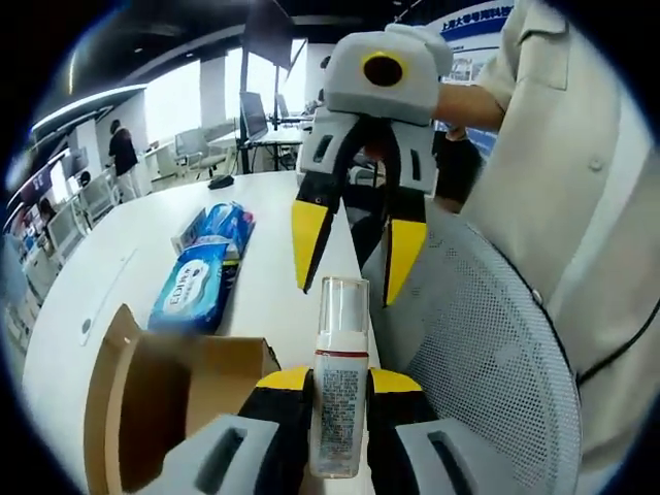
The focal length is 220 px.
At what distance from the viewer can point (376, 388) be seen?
8.5 centimetres

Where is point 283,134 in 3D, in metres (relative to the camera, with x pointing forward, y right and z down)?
(0.914, -0.287, -0.677)

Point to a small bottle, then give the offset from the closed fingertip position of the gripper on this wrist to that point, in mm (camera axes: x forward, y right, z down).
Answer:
(340, 413), offset (-37, 3, 17)

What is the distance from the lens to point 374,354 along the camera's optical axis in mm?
260

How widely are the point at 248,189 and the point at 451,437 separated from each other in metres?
0.727

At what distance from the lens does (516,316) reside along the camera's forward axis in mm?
156

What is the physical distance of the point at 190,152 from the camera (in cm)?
262.7

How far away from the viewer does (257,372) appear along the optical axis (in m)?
0.216

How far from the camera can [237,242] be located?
1.214 ft

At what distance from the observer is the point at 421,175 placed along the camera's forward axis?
119mm

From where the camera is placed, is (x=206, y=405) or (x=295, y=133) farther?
(x=295, y=133)

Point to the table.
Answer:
[103,268]

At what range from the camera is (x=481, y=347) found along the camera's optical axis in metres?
0.185

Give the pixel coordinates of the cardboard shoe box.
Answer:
(155, 402)

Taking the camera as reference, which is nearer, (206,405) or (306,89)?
(206,405)

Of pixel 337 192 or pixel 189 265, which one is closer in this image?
pixel 337 192

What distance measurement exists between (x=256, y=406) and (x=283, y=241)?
377 millimetres

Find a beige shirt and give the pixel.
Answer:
(578,174)

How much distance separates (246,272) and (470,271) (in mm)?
337

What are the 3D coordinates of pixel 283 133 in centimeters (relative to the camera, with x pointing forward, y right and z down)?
(92.6, -29.2, -69.3)

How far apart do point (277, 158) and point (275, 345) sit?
1.918m

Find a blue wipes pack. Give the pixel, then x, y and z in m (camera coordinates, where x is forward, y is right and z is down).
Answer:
(196,284), at (0.264, -0.208, 0.021)
